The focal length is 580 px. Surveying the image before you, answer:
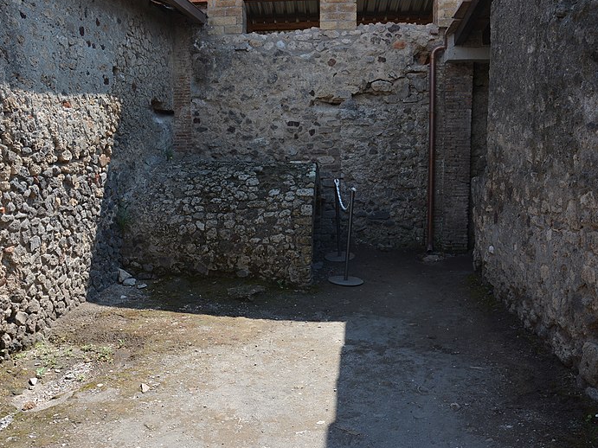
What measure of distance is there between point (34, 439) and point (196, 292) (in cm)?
325

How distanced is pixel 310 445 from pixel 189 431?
30.8 inches

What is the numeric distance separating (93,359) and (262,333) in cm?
157

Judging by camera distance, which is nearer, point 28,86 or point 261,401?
point 261,401

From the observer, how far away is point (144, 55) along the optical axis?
780 centimetres

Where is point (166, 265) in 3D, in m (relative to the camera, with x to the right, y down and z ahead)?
(-1.64, 0.51, 7.12)

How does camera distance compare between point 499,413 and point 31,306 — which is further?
point 31,306

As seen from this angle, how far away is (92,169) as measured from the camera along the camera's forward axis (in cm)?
626

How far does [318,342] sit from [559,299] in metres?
2.08

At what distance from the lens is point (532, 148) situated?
198 inches

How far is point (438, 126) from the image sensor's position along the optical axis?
351 inches

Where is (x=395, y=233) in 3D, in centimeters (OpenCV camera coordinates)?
(153, 15, 925)

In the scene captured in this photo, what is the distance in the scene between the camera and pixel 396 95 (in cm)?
896

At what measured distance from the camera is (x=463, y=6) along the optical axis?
23.2 ft

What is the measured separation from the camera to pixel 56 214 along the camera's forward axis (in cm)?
553

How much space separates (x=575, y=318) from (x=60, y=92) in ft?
16.0

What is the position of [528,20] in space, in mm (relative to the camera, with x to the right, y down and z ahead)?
(2004, -1781, 5080)

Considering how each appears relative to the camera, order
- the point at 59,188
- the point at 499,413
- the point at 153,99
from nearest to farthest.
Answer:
1. the point at 499,413
2. the point at 59,188
3. the point at 153,99

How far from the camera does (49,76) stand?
5318 mm

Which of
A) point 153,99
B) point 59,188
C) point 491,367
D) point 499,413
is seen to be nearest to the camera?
point 499,413

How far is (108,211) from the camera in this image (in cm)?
676

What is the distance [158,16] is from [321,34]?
2.44 metres

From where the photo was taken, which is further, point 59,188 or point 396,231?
point 396,231
